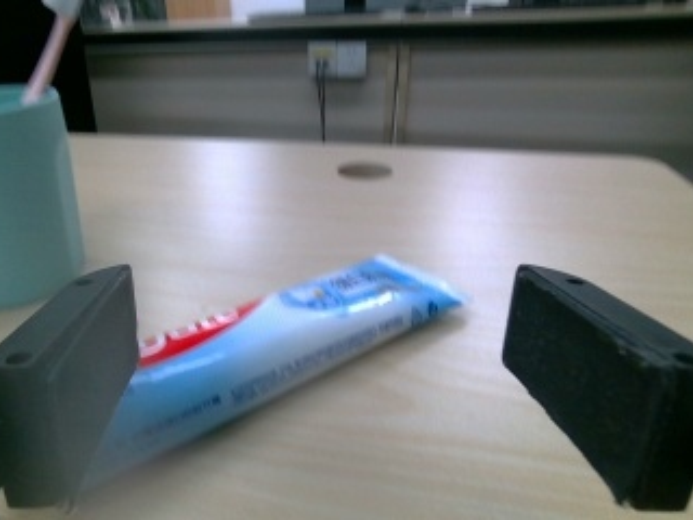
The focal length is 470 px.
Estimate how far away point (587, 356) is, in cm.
7.3
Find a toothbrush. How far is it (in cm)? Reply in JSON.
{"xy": [63, 24], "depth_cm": 25.4}
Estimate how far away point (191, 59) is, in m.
1.460
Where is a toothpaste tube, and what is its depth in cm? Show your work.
Position in the image: (226, 362)
Edges: (233, 310), (275, 396)
Size in the image = √((275 − 233)² + (396 − 310)²) = 96 px
Actual size ≈ 3.6 cm
Distance from the camera = focal length × actual size / size in the image = 470 × 3.6 / 96 = 17.6 cm
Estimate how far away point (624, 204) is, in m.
0.332
